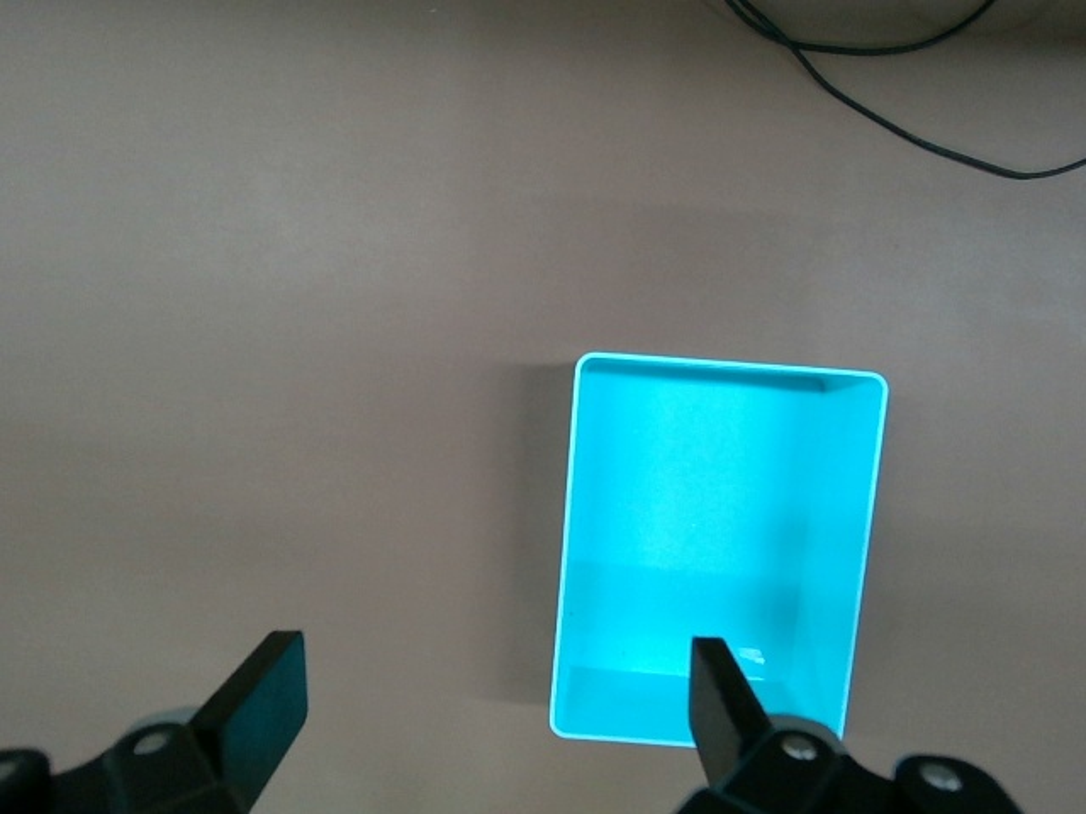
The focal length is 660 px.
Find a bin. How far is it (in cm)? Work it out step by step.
Position in the image: (715, 490)
Endpoints: (563, 543), (866, 566)
Size in the image = √((866 − 563)² + (566 − 543)²) = 304 px
True size ≈ 26.0 cm
Depth = focal length × true size ÷ size in the image = 660 × 26.0 ÷ 304 = 56.4 cm
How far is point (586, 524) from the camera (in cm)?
61.8
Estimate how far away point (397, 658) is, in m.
0.644
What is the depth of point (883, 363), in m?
0.594
